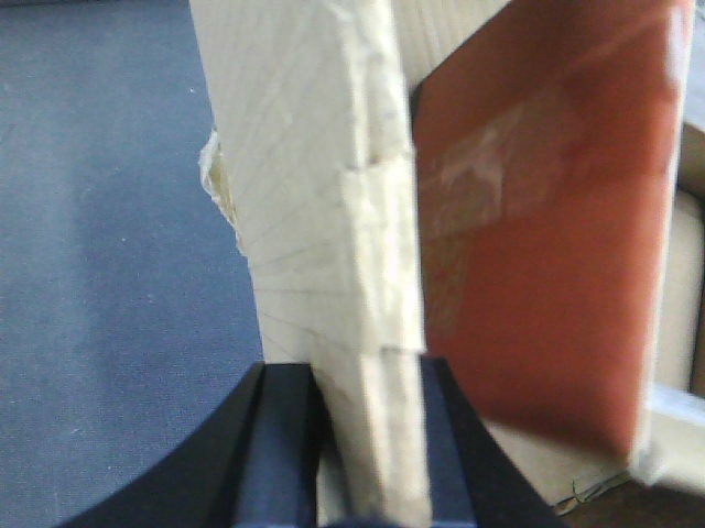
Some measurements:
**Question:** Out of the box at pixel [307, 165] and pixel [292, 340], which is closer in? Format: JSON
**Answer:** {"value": "box at pixel [307, 165]"}

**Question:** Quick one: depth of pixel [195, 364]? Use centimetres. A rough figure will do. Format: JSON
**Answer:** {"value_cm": 50}

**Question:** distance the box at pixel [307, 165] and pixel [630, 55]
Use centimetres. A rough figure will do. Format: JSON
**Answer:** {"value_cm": 9}

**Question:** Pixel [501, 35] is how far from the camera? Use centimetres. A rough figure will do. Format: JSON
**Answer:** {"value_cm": 19}

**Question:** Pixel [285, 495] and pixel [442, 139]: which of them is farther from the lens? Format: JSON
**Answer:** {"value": "pixel [442, 139]"}

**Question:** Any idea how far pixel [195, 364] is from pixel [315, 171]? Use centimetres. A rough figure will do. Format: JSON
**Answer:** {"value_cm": 44}

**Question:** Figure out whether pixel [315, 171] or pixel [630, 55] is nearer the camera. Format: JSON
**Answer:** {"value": "pixel [315, 171]"}

